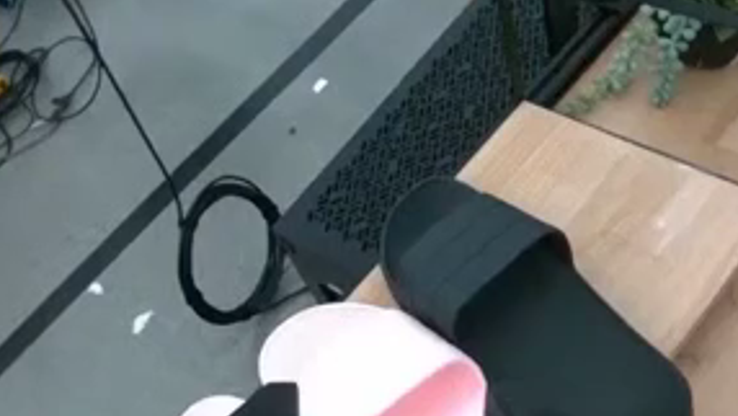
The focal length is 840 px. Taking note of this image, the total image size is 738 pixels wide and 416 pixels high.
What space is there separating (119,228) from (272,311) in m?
0.512

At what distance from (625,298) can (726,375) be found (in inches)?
3.14

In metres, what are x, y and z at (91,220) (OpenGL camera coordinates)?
(-0.675, -0.033, -1.999)

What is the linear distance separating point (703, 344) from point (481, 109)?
592 mm

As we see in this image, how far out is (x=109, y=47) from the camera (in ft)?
7.874

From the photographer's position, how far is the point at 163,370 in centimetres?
167.5

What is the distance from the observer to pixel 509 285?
498 mm

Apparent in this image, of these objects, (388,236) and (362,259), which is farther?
(362,259)

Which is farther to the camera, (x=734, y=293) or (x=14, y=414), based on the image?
(x=14, y=414)

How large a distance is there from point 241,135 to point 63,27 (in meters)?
0.867

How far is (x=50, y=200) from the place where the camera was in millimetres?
2086

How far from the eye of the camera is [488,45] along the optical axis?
115.5 cm

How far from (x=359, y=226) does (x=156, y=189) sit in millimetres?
1096

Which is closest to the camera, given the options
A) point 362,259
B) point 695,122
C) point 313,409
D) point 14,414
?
point 313,409

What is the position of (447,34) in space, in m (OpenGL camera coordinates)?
(0.106, 0.236, -1.189)

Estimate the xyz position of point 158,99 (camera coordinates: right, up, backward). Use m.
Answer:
(-0.557, 0.282, -2.208)

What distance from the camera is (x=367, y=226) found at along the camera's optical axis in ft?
3.379

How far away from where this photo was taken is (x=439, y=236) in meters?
0.525

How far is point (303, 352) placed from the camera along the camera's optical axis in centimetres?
51.8

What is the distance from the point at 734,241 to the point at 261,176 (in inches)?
58.38

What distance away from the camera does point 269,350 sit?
53.5 cm

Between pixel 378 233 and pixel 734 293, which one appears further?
pixel 378 233

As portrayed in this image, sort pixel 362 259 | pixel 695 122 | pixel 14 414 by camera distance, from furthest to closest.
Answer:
pixel 14 414
pixel 362 259
pixel 695 122
